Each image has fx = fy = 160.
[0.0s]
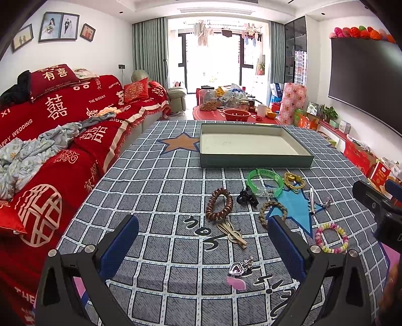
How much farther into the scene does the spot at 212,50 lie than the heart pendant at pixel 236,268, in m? 3.37 metres
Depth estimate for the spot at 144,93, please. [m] 1.92 metres
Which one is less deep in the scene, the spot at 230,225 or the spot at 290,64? the spot at 230,225
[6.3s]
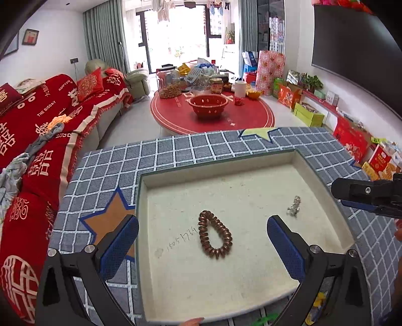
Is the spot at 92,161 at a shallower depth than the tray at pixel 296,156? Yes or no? no
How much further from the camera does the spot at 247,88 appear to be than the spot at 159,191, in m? 0.63 metres
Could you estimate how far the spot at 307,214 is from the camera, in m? 0.20 metres
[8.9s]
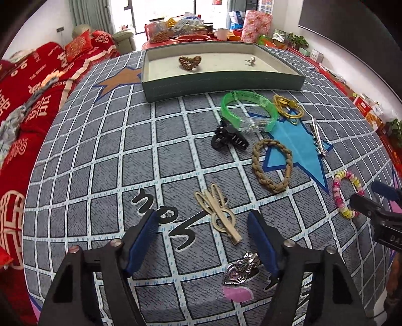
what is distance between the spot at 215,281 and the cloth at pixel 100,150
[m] 0.18 metres
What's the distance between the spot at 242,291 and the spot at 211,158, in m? 0.12 metres
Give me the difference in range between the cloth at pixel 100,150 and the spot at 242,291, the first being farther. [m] 0.07 metres
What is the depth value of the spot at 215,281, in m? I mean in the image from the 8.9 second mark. 0.10 metres
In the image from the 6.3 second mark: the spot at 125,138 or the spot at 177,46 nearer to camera the spot at 125,138
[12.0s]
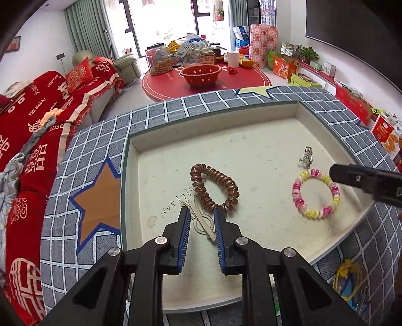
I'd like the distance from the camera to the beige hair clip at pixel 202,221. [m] 0.15 metres
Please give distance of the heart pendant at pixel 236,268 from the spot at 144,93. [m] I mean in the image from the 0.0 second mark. 2.32 metres
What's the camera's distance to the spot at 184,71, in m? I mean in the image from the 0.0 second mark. 3.98 metres
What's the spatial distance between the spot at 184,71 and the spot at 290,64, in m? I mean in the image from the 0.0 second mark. 3.03 metres
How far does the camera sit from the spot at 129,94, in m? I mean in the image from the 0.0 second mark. 1.88 metres
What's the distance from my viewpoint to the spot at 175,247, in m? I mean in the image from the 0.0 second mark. 0.19 metres
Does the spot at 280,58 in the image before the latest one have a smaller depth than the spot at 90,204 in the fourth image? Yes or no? no
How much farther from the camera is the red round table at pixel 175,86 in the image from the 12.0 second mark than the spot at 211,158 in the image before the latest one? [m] 0.49 metres
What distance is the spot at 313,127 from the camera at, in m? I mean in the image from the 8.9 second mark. 0.17 metres
